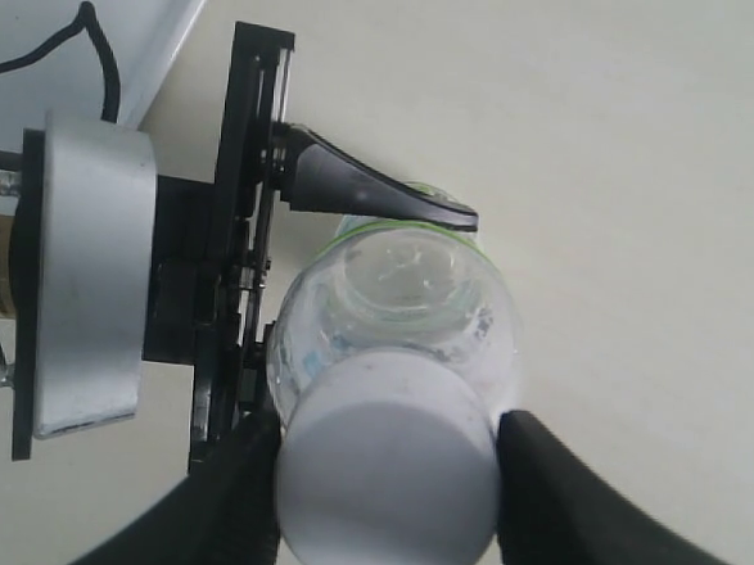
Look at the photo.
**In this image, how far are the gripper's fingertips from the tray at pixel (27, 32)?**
347 mm

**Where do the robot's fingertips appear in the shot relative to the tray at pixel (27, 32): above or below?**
below

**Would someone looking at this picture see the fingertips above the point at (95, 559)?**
yes

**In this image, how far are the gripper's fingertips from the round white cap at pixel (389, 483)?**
17 mm

